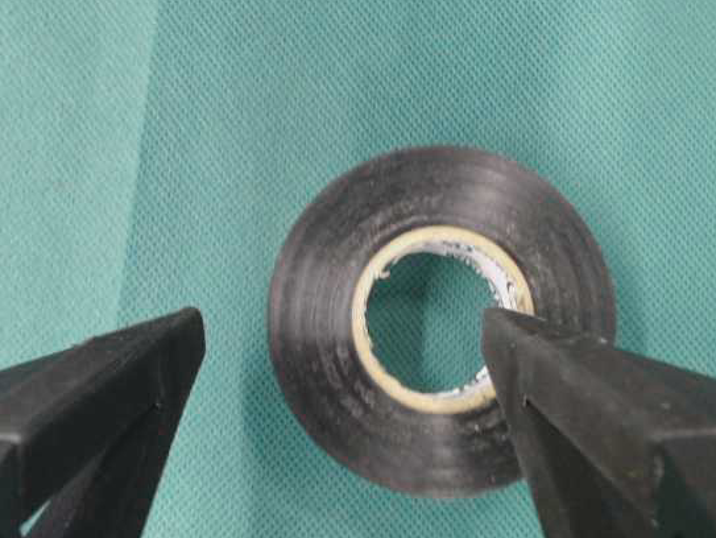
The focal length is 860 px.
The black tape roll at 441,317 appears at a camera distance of 188 mm.
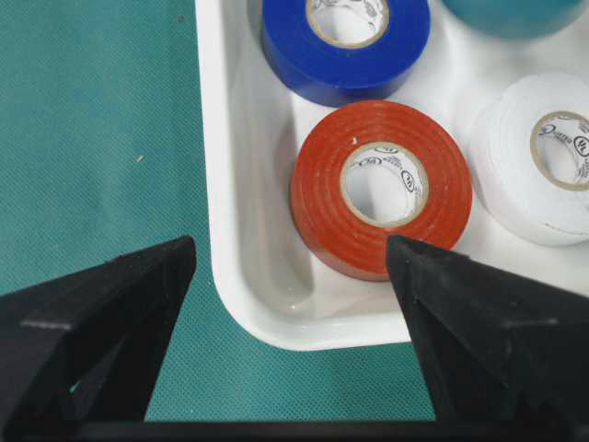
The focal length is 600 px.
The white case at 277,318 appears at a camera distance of 192 mm.
